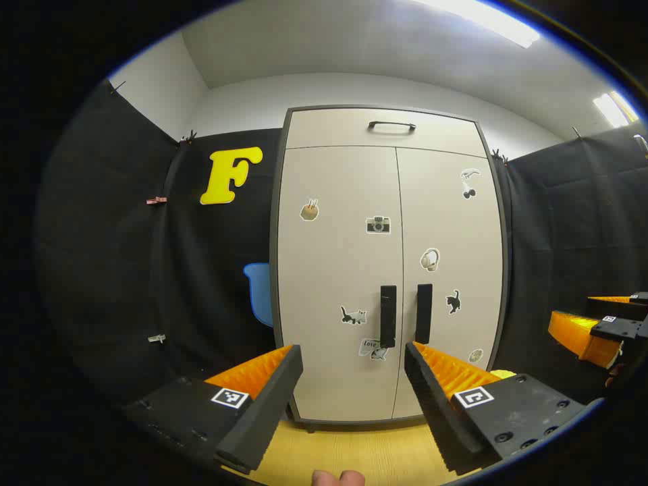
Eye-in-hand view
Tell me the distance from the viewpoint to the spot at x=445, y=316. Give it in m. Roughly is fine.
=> 0.39 m
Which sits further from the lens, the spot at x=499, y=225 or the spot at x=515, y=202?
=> the spot at x=515, y=202
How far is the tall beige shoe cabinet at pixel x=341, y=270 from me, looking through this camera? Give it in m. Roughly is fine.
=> 0.42 m
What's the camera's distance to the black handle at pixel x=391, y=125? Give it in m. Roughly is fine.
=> 0.44 m
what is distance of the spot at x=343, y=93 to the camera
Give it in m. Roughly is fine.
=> 0.98 m
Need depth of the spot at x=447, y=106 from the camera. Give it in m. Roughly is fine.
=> 0.94 m
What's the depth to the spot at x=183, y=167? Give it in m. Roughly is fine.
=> 0.88 m
